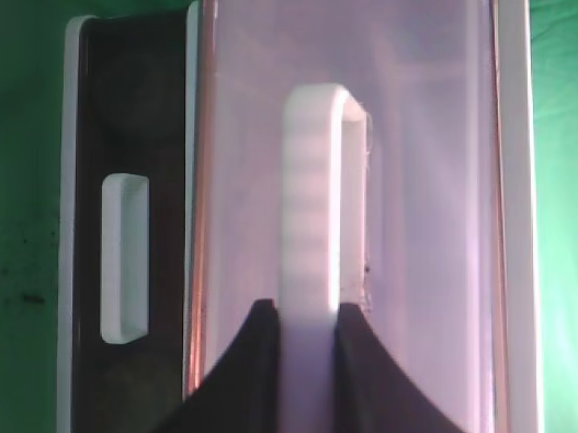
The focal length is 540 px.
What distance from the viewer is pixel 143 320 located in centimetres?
32.8

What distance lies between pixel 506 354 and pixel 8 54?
1.049ft

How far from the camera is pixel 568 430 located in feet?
1.509

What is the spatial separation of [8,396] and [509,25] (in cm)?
33.7

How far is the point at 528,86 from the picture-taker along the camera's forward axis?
0.883 ft

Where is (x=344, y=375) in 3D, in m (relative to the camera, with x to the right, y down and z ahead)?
(0.010, 0.027, 0.093)

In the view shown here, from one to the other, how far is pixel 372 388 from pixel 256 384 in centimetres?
1.8

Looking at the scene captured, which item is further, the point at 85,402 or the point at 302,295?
the point at 85,402

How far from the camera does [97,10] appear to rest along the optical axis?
390 mm

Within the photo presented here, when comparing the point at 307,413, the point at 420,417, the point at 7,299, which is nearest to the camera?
the point at 420,417

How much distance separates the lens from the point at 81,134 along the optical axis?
35.3 cm

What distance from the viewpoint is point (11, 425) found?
0.314 m

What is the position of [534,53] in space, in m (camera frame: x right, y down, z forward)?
(0.222, -0.148, 0.474)

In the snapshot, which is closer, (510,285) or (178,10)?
(510,285)

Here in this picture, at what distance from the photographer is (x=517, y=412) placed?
26.9cm

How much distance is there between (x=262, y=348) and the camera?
9.4 cm

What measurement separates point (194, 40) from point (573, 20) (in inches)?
13.59

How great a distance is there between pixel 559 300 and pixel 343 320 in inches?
16.74

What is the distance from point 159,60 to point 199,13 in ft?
0.128

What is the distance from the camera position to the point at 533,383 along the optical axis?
26.8cm

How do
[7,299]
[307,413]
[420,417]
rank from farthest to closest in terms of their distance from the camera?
[7,299] → [307,413] → [420,417]

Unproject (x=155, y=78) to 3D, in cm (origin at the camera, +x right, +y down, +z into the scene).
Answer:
(-8.5, -8.8, 34.1)
